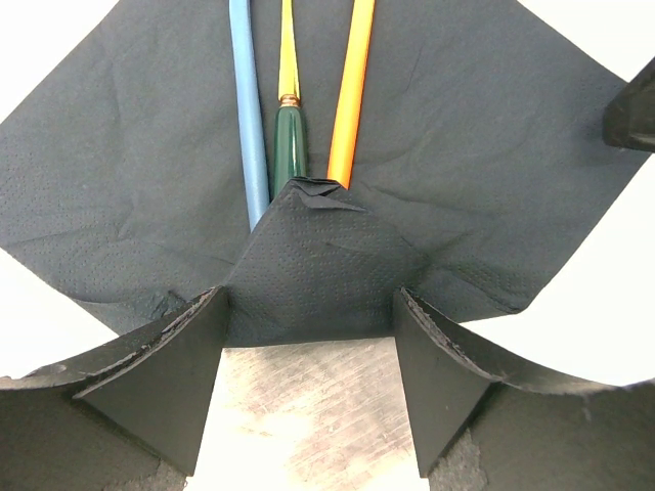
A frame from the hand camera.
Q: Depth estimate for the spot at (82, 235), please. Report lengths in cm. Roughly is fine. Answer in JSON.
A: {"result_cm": 16}
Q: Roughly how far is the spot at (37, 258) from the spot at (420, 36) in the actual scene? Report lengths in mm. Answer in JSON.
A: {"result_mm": 173}
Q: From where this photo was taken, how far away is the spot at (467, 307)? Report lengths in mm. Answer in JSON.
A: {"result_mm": 152}
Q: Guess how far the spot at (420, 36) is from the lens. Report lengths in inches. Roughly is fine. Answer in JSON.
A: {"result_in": 6}
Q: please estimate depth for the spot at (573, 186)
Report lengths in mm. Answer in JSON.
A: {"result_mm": 154}
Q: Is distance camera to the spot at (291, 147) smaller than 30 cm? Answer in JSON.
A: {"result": true}
